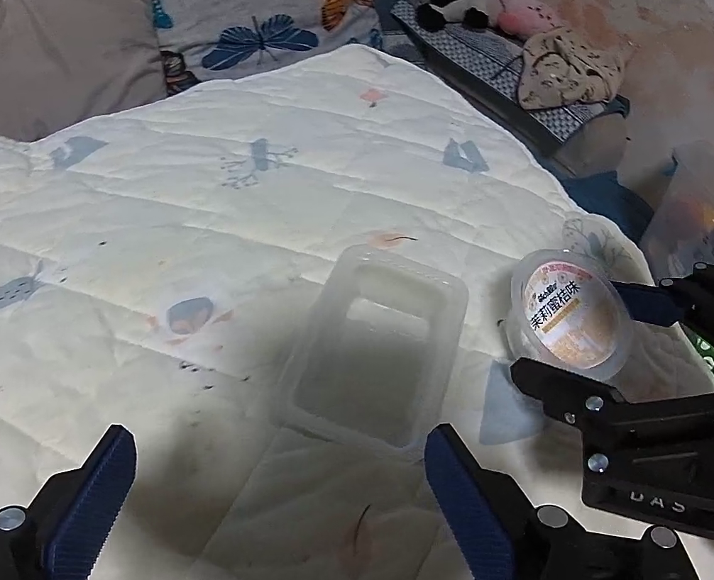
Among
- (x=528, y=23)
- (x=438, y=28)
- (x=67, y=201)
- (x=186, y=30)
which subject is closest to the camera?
(x=67, y=201)

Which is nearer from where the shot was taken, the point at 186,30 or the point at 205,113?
the point at 205,113

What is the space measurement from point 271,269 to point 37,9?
842mm

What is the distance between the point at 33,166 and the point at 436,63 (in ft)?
3.64

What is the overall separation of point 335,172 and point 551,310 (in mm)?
158

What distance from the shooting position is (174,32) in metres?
0.74

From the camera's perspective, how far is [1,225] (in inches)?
8.42

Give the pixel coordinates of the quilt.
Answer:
[64, 257]

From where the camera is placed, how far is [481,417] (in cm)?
18.2

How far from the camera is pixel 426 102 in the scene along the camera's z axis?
35.9cm

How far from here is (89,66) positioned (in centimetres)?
66.0

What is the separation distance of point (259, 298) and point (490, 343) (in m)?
0.12

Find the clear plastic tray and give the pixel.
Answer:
(373, 343)

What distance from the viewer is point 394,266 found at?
230 millimetres

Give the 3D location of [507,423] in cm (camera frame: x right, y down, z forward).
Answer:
(6.9, 5.8, 18.2)

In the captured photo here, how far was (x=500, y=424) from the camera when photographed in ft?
0.59

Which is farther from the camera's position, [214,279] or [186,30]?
[186,30]

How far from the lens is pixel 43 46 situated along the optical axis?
1.923 feet

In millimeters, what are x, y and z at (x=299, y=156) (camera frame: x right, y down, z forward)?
(-37, -90, 284)
